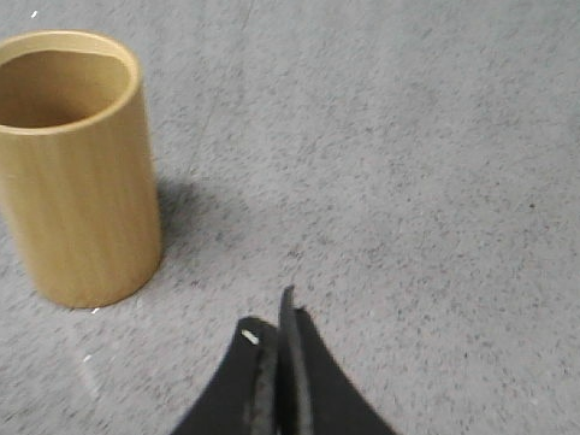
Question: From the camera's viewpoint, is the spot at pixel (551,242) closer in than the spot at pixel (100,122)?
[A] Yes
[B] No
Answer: B

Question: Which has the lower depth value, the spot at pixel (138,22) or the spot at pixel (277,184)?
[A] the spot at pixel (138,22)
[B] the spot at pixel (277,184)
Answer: B

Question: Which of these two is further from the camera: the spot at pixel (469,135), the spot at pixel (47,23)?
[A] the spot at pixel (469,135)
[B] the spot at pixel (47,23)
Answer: B

